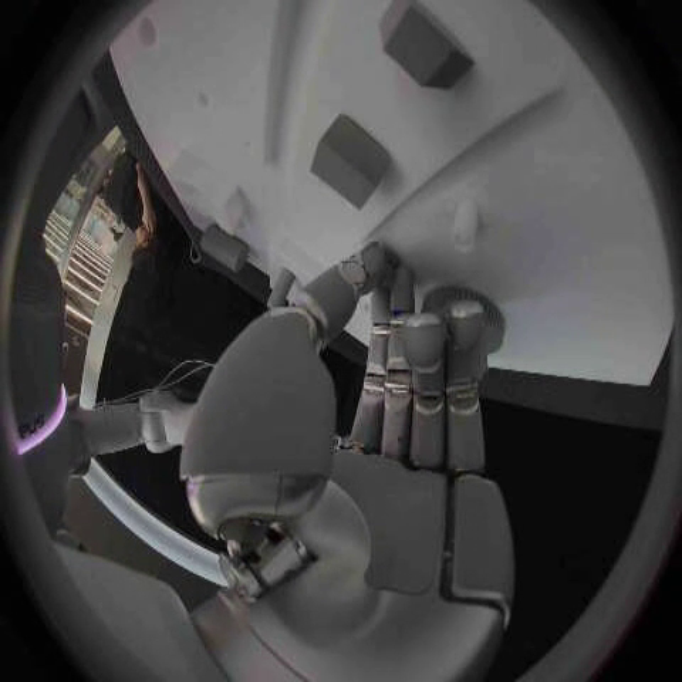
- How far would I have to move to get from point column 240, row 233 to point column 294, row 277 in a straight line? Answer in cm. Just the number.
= 8.1
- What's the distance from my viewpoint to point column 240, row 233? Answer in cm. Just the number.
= 18.6
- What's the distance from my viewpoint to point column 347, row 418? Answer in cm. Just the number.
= 112.0
